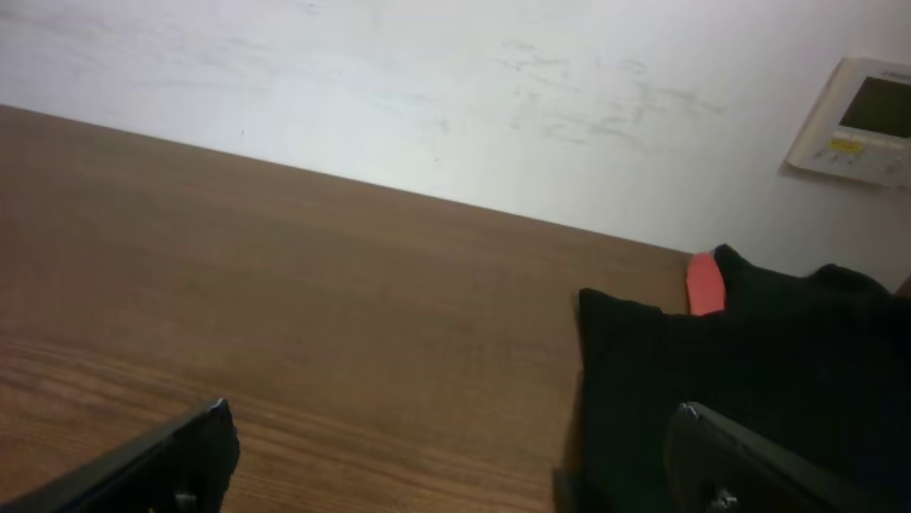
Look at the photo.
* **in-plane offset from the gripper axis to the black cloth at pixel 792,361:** Right by 300 millimeters and down by 183 millimeters.
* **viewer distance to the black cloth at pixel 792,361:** 405 millimeters.
